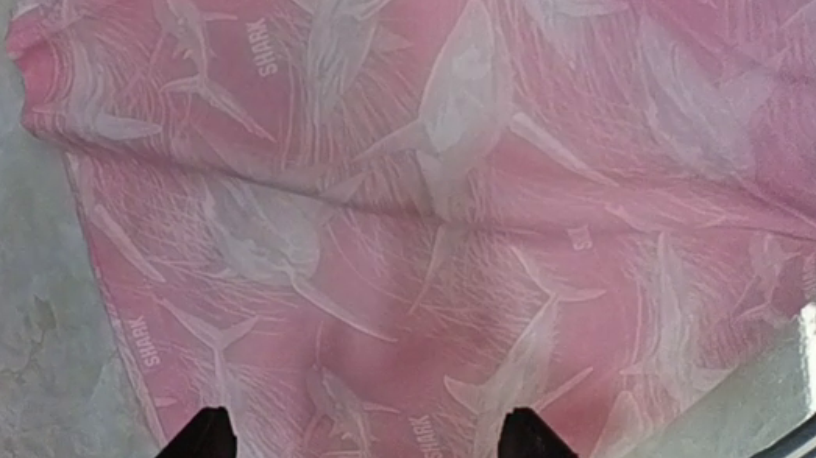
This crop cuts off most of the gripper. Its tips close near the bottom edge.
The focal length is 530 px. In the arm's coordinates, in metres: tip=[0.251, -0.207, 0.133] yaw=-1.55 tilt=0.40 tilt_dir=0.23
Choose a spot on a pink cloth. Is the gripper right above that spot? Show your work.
Pink cloth: pixel (456, 117)
Where the gripper would land: (393, 273)
Gap right in the picture: about 0.025 m
Gap up in the picture: about 0.066 m
Picture right, in the arm's axes = (cos(yaw), sin(yaw)) = (cos(-1.55), sin(-1.55)) = (0.021, -1.000)
Picture up, in the arm's axes = (-sin(yaw), cos(yaw)) = (1.000, 0.021)
Move = gap right * picture right + gap up * picture up = 0.025 * (0.021, -1.000) + 0.066 * (1.000, 0.021) = (0.067, -0.024) m
Target = tip + move = (0.251, -0.207) + (0.067, -0.024) = (0.318, -0.231) m
Length of the move = sqrt(0.067^2 + (-0.024)^2) = 0.071 m
Lined up (within 0.02 m)? 0.071 >= 0.02, so no
